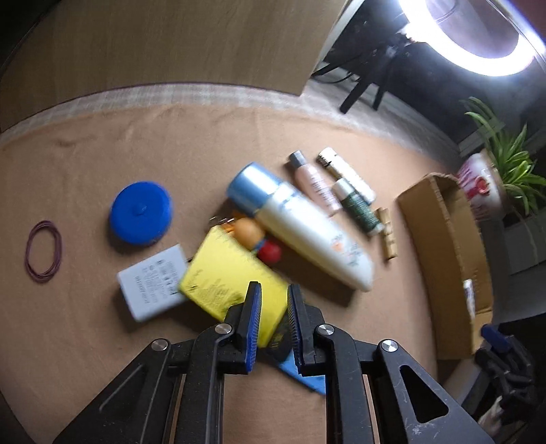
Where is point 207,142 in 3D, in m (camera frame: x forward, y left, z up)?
(0.174, 0.061, 0.083)

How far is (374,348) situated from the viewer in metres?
0.068

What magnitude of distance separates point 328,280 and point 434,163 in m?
0.486

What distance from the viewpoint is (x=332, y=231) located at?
0.158 meters

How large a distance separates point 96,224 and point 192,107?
152 mm

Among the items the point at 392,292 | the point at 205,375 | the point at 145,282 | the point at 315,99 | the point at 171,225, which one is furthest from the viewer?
the point at 315,99

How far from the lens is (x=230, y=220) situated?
0.154 meters

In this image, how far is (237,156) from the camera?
0.591ft

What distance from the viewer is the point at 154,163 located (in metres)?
0.148

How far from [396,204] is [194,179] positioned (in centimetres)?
24.6

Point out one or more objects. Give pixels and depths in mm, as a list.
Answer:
- yellow card [228, 276]: 123 mm

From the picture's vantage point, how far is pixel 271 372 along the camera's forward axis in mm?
127

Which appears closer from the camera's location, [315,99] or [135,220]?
[135,220]

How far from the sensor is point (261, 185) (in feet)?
0.485

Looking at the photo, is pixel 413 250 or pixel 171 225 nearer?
pixel 171 225

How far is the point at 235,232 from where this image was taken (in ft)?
0.468

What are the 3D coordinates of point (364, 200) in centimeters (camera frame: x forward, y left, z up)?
(21.4, -9.9, 3.5)

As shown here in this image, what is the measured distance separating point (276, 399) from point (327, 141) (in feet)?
0.890
